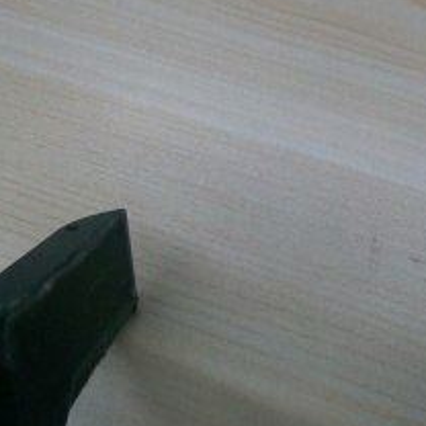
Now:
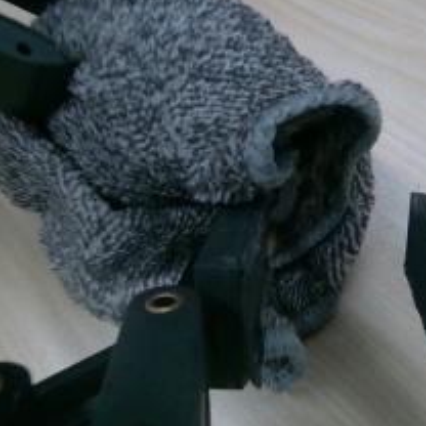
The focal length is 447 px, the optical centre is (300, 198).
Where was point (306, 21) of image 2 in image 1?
out of view
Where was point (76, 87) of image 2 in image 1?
moved
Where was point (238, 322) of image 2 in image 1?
on the gripper
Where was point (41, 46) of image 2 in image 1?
moved
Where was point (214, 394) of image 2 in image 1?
out of view
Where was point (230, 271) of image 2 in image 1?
on the gripper
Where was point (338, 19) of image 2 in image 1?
out of view
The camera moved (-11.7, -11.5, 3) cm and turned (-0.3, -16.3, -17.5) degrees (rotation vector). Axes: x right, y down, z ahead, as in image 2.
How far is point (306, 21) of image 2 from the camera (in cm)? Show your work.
Match in image 1: out of view, so can't triangulate
Depth by eye ≈ 20.1 cm
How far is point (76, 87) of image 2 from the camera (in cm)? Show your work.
Match in image 1: it moved, so can't triangulate
Depth by eye ≈ 9.8 cm
